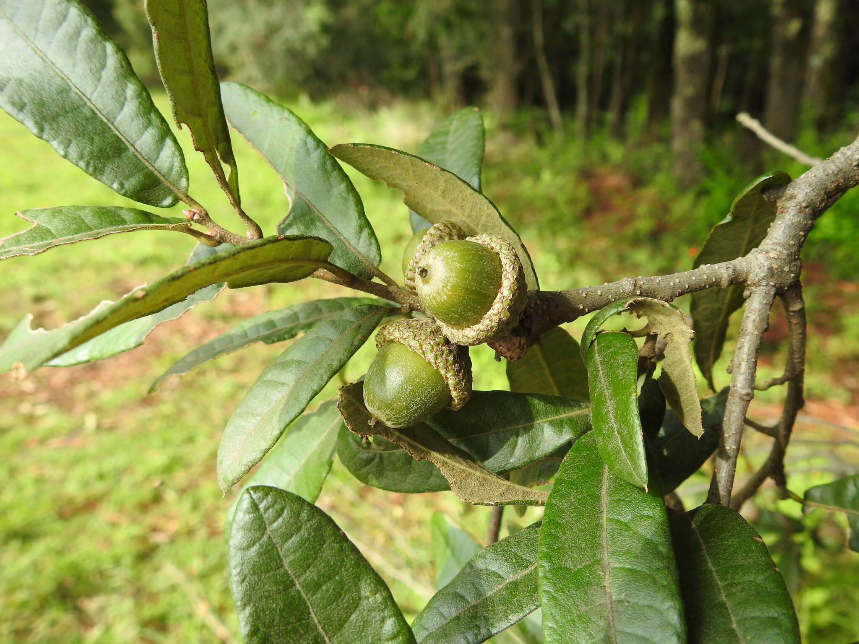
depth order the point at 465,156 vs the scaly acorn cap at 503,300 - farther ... The point at 465,156
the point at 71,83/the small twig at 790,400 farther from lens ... The small twig at 790,400
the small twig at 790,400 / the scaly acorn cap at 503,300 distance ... 2 inches
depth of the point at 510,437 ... 4 inches
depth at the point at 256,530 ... 4 inches
